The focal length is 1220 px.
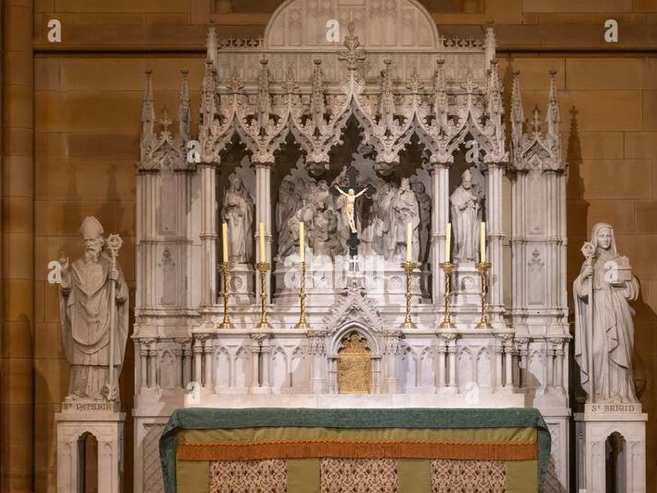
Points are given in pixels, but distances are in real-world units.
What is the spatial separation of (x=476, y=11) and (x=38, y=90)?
4293mm

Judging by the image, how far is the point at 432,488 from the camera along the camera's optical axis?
8839 millimetres

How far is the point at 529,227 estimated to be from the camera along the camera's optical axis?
1089 centimetres

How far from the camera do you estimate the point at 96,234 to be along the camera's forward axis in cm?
1062

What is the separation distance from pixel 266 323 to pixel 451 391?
5.50ft

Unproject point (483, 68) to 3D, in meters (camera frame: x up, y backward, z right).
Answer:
(1.59, -11.05, 1.38)

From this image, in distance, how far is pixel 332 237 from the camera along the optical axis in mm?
10929

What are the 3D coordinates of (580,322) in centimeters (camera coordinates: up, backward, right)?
(-66, -1063, 220)

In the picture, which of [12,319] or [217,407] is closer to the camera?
[217,407]

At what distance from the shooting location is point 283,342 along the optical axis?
10.4m

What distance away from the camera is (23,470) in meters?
11.4

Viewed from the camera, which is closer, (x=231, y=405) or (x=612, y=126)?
(x=231, y=405)

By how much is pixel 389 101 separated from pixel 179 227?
7.11 ft

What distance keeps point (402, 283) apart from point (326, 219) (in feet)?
2.90

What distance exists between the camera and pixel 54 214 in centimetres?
1172

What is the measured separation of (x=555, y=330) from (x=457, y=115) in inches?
81.4

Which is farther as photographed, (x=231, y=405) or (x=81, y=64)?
(x=81, y=64)

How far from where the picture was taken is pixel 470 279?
10839mm

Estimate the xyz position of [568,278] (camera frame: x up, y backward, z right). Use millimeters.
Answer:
(-309, -11585, 2276)

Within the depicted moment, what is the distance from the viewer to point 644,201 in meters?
11.7

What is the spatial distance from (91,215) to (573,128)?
4.67 m
